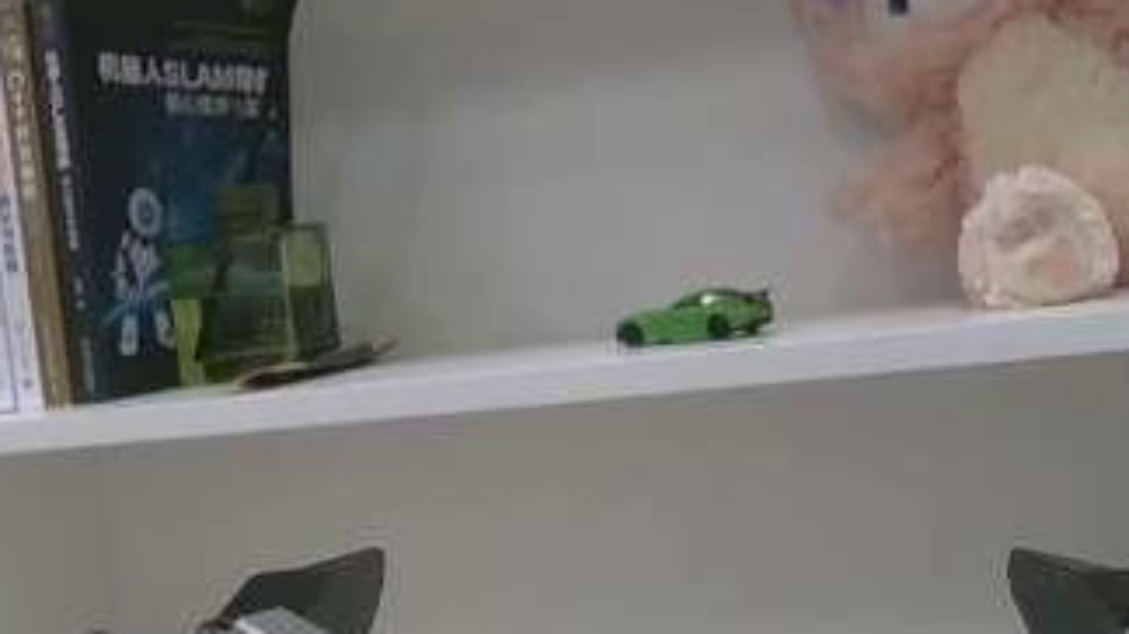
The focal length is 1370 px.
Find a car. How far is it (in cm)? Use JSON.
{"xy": [691, 315], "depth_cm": 67.5}
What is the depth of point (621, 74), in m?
0.876
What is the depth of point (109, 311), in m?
0.785
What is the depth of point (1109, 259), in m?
0.627
